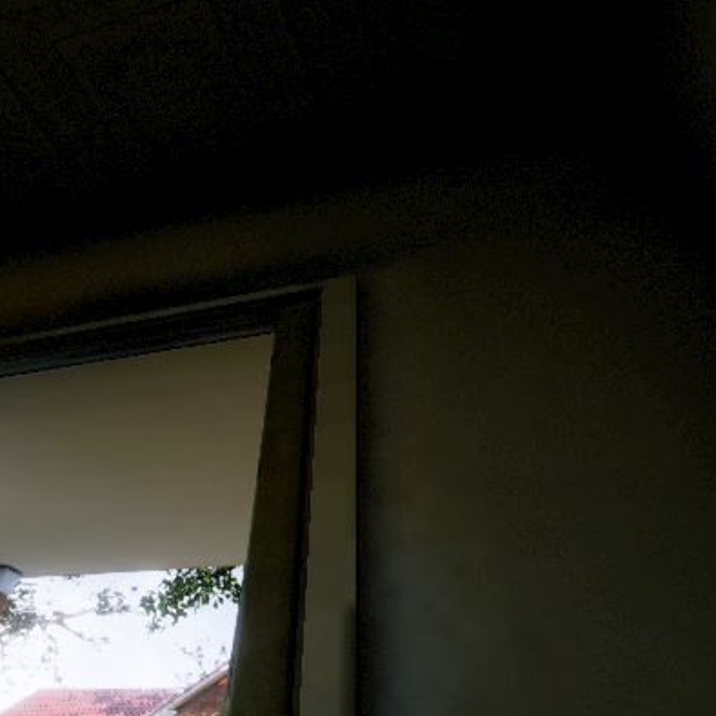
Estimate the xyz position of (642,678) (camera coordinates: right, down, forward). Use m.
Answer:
(0.43, 0.49, 1.00)

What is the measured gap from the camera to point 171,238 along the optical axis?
79.7 inches

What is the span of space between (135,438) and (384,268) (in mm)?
2073

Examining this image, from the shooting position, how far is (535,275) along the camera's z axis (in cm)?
152

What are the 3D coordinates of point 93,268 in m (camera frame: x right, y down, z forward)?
(-0.97, -0.34, 2.04)

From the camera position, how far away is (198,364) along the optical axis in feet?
8.50

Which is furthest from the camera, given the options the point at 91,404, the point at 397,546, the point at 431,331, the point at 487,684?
the point at 91,404

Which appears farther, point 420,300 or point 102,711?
point 102,711

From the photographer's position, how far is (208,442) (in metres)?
3.16

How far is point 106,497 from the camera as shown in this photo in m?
3.75

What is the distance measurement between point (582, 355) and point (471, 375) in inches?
9.7

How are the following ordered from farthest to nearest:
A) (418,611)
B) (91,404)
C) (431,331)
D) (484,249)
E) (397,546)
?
(91,404), (484,249), (431,331), (397,546), (418,611)

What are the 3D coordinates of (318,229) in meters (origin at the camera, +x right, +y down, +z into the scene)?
(-0.13, -0.42, 1.85)

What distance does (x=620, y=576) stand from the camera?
1.09 meters

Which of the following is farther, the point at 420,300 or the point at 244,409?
the point at 244,409

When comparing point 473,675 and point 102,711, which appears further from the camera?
point 102,711

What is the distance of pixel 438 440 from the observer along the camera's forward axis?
1314mm

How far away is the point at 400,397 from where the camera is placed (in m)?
1.40

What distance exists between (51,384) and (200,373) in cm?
76

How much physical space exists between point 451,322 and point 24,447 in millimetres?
2816

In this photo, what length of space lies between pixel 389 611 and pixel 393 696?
13cm

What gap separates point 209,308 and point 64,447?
205cm

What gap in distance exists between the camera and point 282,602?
119 cm
